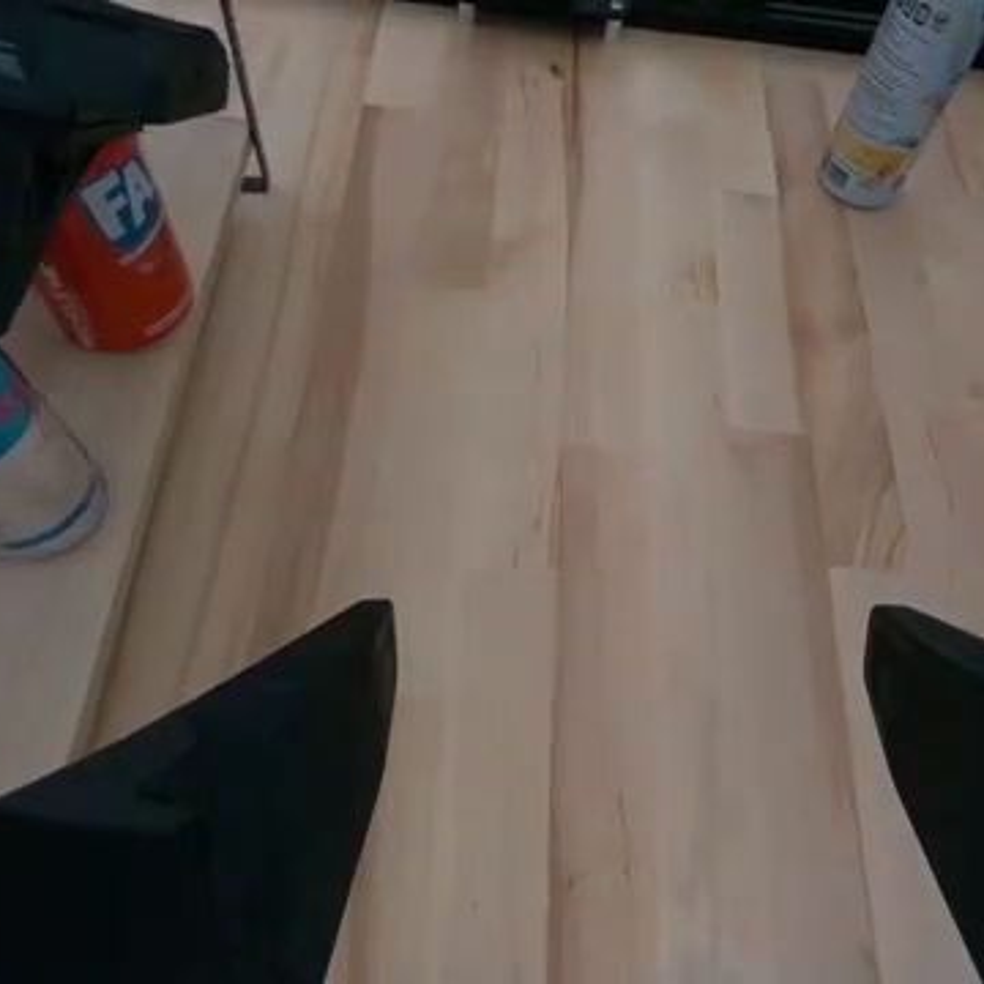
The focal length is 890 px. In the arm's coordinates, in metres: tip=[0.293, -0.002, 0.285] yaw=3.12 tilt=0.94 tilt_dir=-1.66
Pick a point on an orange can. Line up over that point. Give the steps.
Orange can: pixel (116, 282)
Going straight down, the gripper lands at: (536, 952)
Gap right in the picture ≈ -0.196 m
Gap up in the picture ≈ 0.248 m
Picture right, in the arm's axes = (cos(yaw), sin(yaw)) = (cos(3.12), sin(3.12)) = (-1.000, 0.022)
Picture up, in the arm's axes = (-sin(yaw), cos(yaw)) = (-0.022, -1.000)
Move = gap right · picture right + gap up · picture up = -0.196 · (-1.000, 0.022) + 0.248 · (-0.022, -1.000) = (0.191, -0.252) m
Target = tip + move = (0.293, -0.002) + (0.191, -0.252) = (0.484, -0.254) m
Distance to move = √(0.191² + (-0.252)²) = 0.316 m
Lined up before the move (within 0.02 m)? 0.316 ≥ 0.02, so no
